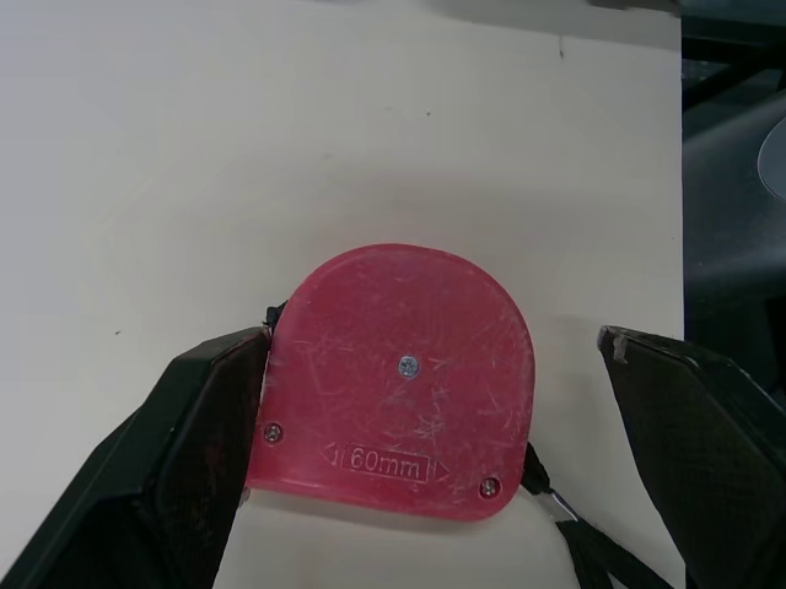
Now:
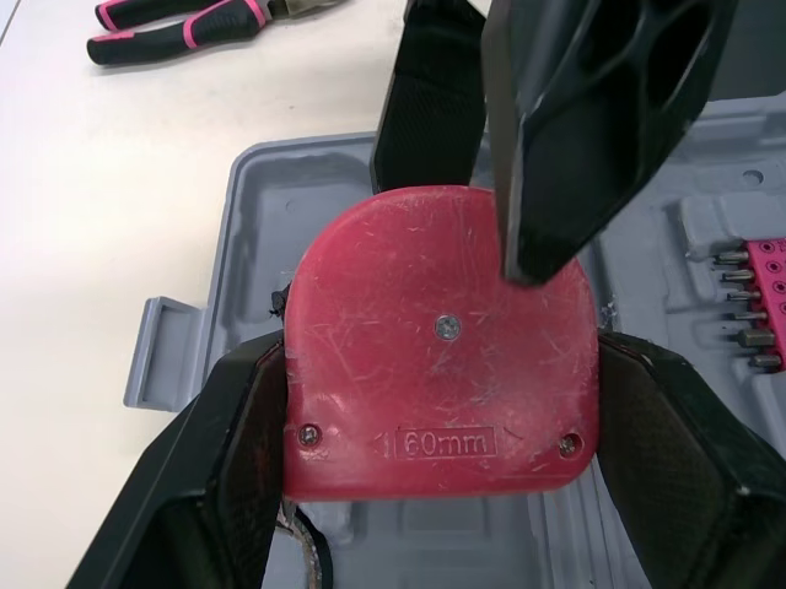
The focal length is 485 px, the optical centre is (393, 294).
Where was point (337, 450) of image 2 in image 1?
moved
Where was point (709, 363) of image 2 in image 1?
out of view
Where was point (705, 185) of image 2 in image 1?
out of view
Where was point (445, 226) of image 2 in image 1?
moved
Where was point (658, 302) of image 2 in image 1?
out of view
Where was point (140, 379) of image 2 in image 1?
out of view
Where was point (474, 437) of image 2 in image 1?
moved
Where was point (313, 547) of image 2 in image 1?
out of view
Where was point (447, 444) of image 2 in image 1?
moved
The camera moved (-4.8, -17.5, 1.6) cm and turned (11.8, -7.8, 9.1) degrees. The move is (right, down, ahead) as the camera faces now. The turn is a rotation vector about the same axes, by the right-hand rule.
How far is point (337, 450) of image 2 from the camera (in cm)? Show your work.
Match in image 1: it moved, so can't triangulate
Depth ≈ 8.3 cm
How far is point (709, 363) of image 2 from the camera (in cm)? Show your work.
Match in image 1: out of view, so can't triangulate
Depth ≈ 16.2 cm
